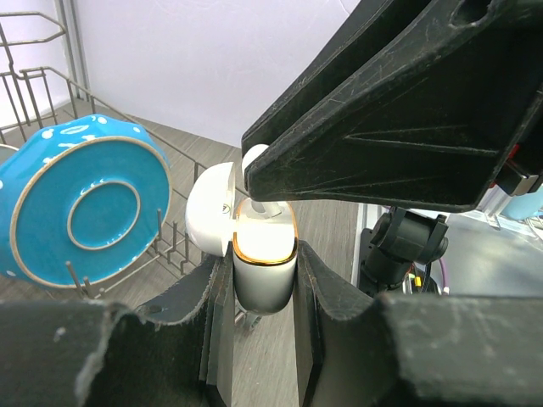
Input: Please tell me whether the point at (344, 114) or the point at (110, 272) is farther from the camera.
Output: The point at (110, 272)
Input: Please tell me whether the point at (102, 120) or the point at (142, 111) is farther from the camera.
Output: The point at (142, 111)
Input: Please tell me whether the point at (56, 52) or the point at (17, 182) is farther from the camera.
Output: The point at (56, 52)
Input: Please tell me the depth of the point at (13, 75) as seen from the camera.
Output: ~48.7 cm
